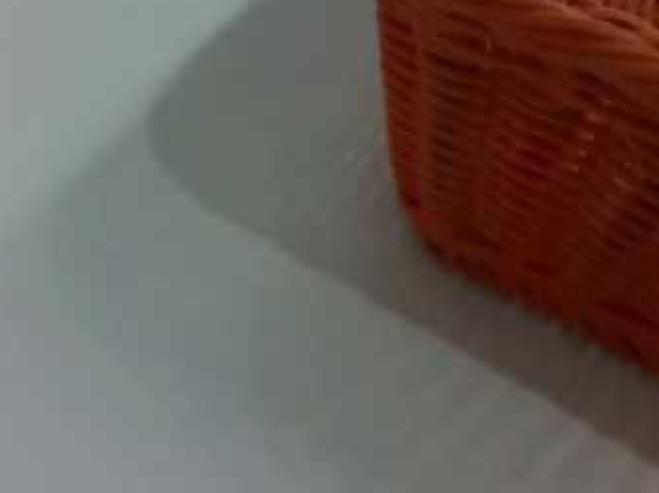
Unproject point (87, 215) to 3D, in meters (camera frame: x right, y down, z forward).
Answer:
(-0.059, -0.008, 0.290)

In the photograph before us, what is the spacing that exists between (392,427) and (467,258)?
0.047 metres

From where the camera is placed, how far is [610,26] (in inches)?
8.48

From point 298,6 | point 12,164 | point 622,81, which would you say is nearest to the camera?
point 622,81

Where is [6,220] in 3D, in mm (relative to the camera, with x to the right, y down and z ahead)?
(-77, -6, 282)

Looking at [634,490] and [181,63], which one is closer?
[634,490]

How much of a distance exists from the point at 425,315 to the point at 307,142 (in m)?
0.062

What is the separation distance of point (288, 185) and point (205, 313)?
50 mm

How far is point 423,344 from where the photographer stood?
288 mm

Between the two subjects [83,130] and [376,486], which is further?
[83,130]

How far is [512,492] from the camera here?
0.267 meters

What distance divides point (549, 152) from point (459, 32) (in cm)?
3.3

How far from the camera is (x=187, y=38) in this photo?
0.343m

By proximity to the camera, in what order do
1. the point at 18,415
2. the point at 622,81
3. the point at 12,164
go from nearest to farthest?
the point at 622,81 → the point at 18,415 → the point at 12,164

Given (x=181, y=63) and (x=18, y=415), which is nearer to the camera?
(x=18, y=415)

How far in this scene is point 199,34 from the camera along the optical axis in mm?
346

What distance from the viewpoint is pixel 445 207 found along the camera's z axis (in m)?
0.280

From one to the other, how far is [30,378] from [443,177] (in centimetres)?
10.1

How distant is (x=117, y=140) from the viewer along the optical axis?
1.015 feet

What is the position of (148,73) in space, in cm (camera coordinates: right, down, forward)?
(-5.0, -4.8, 32.9)

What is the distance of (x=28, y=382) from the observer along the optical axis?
255 mm

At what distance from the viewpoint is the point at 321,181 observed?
1.041 ft
